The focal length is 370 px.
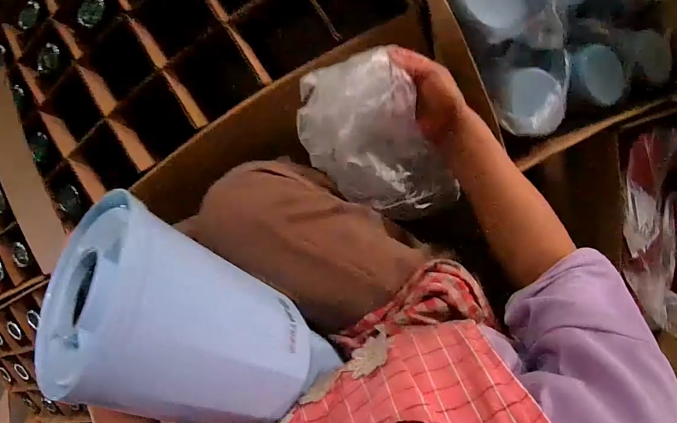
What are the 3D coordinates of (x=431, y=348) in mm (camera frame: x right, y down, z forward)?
(68, 97, 249)

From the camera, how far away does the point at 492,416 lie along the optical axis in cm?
17.7

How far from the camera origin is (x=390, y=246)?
0.35m

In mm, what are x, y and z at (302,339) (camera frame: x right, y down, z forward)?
(-27, 99, 274)

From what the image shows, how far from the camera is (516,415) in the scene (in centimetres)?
16.9

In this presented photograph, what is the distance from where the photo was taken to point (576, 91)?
1.446 ft

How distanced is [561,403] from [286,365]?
0.19m

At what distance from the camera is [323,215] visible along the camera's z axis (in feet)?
1.03

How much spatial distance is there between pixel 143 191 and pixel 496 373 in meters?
0.51

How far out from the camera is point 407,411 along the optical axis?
0.628ft

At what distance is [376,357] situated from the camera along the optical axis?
0.845ft

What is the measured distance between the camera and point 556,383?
7.07 inches

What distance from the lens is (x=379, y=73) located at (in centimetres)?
33.3

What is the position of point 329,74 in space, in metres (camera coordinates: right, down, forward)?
(-0.007, -0.131, 0.337)
